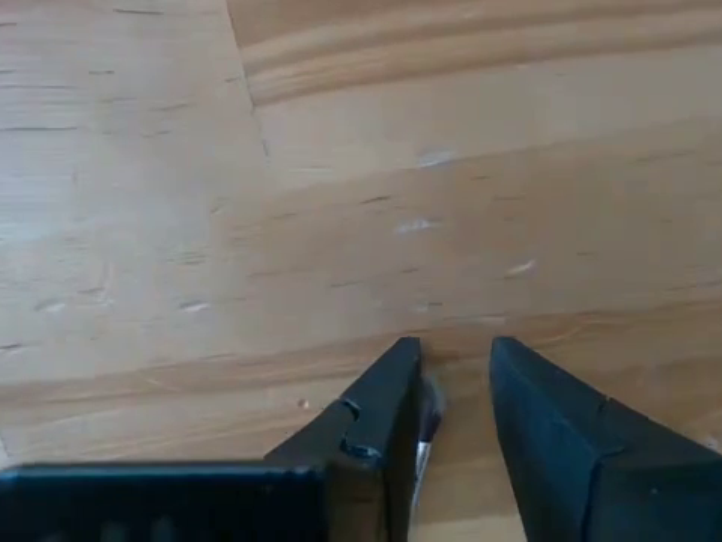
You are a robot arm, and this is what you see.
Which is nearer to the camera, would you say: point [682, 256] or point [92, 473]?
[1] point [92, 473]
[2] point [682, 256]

[1] point [92, 473]

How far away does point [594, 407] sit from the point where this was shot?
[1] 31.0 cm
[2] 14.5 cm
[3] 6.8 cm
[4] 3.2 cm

[3] 6.8 cm

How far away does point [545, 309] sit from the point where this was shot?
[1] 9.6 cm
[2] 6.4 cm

[1] 9.6 cm

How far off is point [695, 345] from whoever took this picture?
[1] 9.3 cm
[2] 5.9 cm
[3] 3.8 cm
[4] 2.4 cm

[1] 9.3 cm

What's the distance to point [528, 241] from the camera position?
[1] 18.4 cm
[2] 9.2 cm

[2] 9.2 cm

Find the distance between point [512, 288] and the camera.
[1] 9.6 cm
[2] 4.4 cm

[1] 9.6 cm

